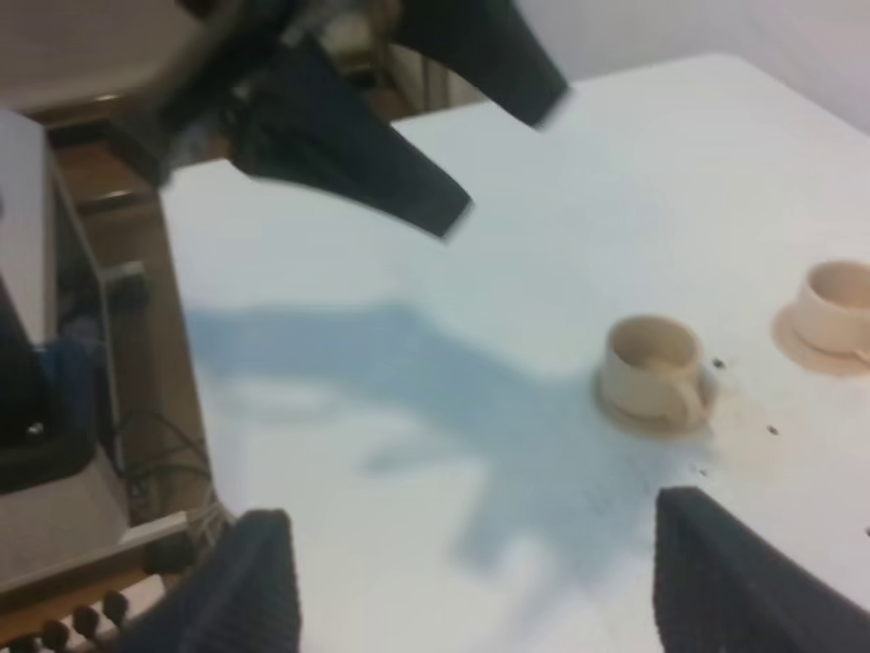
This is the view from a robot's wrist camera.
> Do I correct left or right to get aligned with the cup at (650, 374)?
right
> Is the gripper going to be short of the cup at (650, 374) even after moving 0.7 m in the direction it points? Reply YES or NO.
NO
